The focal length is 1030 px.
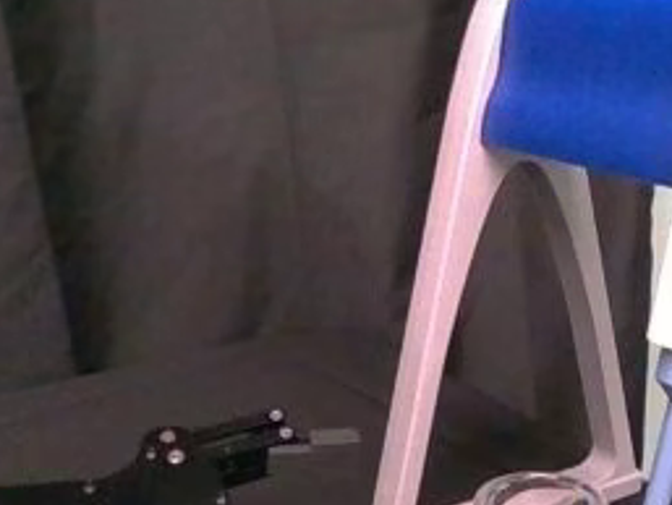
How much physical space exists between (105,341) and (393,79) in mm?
295

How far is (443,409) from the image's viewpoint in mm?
672

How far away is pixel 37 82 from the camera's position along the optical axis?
719 mm

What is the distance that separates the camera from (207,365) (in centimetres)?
77.3

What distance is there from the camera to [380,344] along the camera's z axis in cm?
79.2

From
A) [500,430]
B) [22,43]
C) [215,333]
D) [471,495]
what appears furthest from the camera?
[215,333]

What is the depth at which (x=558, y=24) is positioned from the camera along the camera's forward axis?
41.7cm

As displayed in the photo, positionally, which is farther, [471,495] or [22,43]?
[22,43]

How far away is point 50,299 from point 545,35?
17.19 inches

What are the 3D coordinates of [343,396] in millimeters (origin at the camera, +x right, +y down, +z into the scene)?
(6, 99, 701)

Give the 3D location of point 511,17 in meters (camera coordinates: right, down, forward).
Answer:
(0.075, -0.100, 0.447)

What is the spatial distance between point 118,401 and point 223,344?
12.1 cm

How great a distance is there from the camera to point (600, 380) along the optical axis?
0.54m

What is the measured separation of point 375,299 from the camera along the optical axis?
0.85 m

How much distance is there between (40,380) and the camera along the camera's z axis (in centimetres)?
74.9

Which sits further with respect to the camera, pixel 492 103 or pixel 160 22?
pixel 160 22

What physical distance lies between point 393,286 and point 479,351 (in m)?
0.12

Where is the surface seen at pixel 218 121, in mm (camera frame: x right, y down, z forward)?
(-84, -93, 776)

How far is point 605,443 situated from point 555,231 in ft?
0.44

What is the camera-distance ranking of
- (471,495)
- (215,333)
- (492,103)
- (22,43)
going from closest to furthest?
(492,103) → (471,495) → (22,43) → (215,333)

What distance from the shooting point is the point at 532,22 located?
17.04 inches

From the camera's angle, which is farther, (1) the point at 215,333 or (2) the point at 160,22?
(1) the point at 215,333

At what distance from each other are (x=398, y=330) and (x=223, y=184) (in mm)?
178
